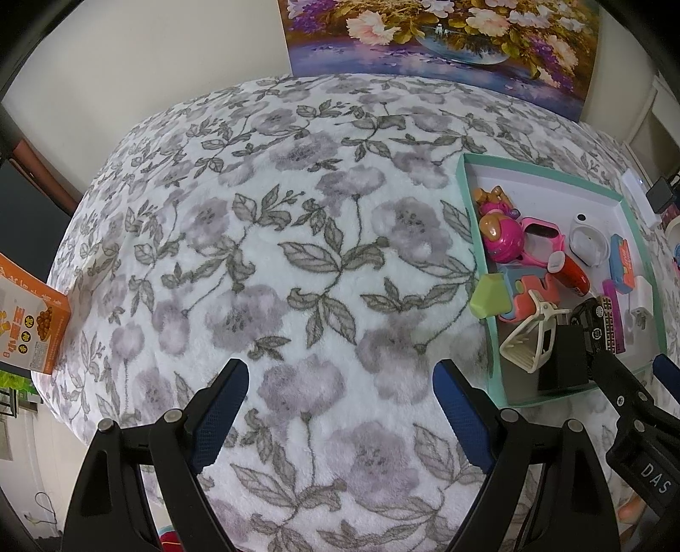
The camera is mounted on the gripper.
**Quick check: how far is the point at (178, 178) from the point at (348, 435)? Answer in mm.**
374 mm.

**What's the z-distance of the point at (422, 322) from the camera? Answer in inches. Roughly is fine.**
8 in.

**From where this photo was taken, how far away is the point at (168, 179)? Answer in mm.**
299 mm.

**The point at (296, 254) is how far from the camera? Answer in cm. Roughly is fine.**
23 cm.

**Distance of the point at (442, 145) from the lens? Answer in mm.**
257 mm.

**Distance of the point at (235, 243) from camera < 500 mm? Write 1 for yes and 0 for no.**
1

